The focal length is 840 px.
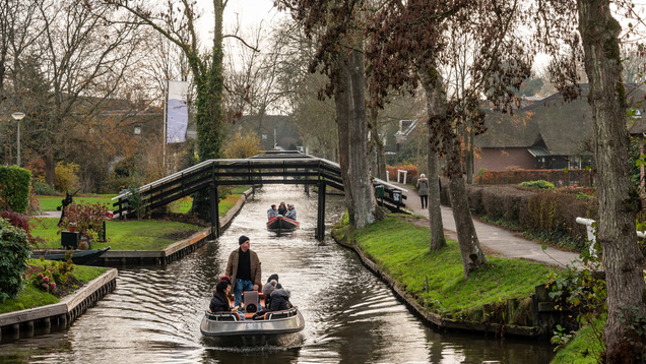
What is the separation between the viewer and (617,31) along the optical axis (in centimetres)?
1024

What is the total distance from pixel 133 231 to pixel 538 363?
21137 millimetres

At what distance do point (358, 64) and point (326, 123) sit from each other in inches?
1025

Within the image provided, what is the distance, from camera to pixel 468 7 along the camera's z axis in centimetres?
1036

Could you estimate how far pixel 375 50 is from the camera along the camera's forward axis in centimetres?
935

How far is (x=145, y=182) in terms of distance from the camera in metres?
44.5

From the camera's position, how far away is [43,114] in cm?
5029

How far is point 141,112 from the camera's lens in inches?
2508

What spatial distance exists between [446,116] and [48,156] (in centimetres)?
4462

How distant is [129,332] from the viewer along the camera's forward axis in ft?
57.2

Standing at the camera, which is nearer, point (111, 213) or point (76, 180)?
point (111, 213)

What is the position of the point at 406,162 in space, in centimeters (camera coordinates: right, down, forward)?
(788, -187, 7930)

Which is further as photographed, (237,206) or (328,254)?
(237,206)

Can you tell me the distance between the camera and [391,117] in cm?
5362

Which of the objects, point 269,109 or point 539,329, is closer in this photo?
point 539,329

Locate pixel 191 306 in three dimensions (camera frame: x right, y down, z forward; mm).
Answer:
(-3186, 3012, 20444)

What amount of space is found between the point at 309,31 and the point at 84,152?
156 feet

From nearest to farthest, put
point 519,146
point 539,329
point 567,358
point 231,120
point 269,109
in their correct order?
point 567,358 → point 539,329 → point 231,120 → point 519,146 → point 269,109

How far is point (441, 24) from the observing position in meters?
10.7

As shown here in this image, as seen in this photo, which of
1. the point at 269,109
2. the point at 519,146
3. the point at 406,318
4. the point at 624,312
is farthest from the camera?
the point at 269,109

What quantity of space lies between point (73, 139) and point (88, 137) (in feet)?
4.02

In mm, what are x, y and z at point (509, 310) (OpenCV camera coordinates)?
(3542, 2440, 16098)

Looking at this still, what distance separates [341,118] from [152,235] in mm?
8491
